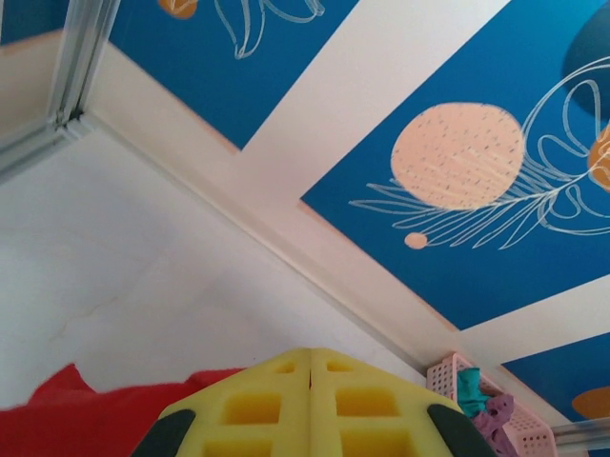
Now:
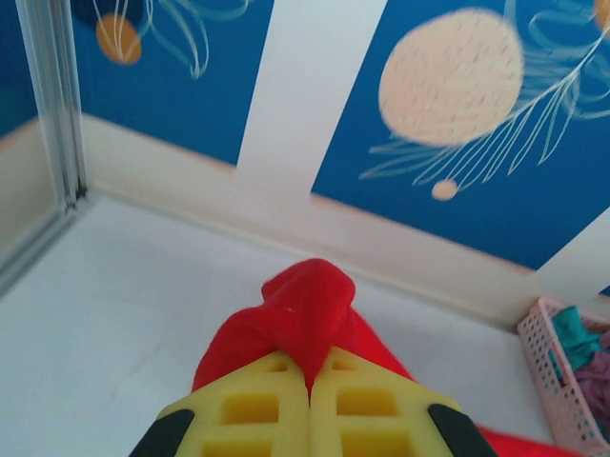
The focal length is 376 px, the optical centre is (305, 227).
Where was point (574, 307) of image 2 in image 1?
[478, 369]
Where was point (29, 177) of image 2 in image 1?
[30, 84]
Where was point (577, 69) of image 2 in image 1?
[558, 190]
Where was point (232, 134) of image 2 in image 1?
[249, 121]
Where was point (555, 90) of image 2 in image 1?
[535, 198]
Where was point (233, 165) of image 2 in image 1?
[239, 148]
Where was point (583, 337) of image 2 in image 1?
[476, 396]
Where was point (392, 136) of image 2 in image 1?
[392, 180]
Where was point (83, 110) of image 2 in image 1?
[110, 40]
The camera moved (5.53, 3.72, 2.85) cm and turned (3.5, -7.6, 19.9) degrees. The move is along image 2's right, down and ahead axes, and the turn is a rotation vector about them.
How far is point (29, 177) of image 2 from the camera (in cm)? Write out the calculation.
Match in image 1: (30, 84)
Lens distortion: small
Corrected for the turn = (30, 84) rotated by (-3.5, 7.6, -19.9) degrees = (78, 204)
Disparity in x = 78 - 29 = 49 px
Pixels from centre = 78 - 305 = -227 px
Depth = (focal length · move right - pixels from centre · move ahead) / disparity = (376 · 5.53 - (-227) · 2.85) / 49 = (2079.28 - (-646.95)) / 49 = 2726.23 / 49 = 55.6 cm
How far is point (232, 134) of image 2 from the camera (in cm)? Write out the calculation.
Match in image 1: (249, 121)
Lens distortion: small
Corrected for the turn = (249, 121) rotated by (-3.5, 7.6, -19.9) degrees = (271, 163)
Disparity in x = 271 - 232 = 39 px
Pixels from centre = 271 - 305 = -34 px
Depth = (focal length · move right - pixels from centre · move ahead) / disparity = (376 · 5.53 - (-34) · 2.85) / 39 = (2079.28 - (-96.9)) / 39 = 2176.18 / 39 = 55.8 cm
